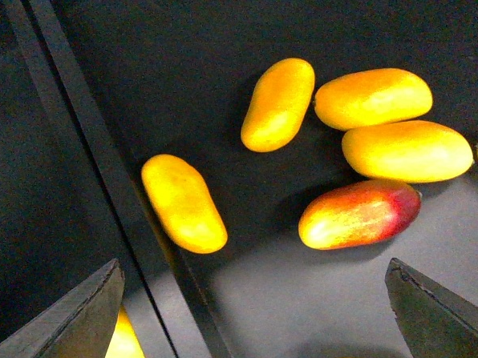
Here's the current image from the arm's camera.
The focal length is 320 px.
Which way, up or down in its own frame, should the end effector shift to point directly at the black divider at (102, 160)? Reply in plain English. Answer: In the gripper's own frame, pointing straight at the black divider at (102, 160) requires the gripper to move down.
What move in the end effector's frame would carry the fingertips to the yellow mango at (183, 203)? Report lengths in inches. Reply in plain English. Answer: The hand-frame displacement from the fingertips to the yellow mango at (183, 203) is 1.9 in left, 4.0 in down and 8.0 in forward.
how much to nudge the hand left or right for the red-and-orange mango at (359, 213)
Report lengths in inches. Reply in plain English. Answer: The horizontal offset in the image from the tool tip to the red-and-orange mango at (359, 213) is 4.6 in right.
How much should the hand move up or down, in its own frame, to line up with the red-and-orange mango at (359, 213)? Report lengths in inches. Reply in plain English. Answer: The gripper's vertical error to the red-and-orange mango at (359, 213), expressed in its own frame, is 3.5 in down.
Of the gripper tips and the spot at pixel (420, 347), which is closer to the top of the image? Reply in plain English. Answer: The gripper tips are nearer the top of the image than the spot at pixel (420, 347).
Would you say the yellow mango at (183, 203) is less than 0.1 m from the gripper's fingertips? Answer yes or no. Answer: no
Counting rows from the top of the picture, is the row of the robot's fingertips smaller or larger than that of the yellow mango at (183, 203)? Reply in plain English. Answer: The row number is larger for the robot's fingertips.
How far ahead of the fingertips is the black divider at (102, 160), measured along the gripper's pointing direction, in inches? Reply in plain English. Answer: Measured along the approach axis, the fingertips are short of the black divider at (102, 160) by 9.4 in.
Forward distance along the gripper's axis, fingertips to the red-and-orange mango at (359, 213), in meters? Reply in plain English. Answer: Only counting the approach direction, the red-and-orange mango at (359, 213) is forward of the fingertip plane by 0.169 m.
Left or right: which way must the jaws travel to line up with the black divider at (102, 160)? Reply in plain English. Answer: Aligning the TCP with the black divider at (102, 160) requires a shift to the left.
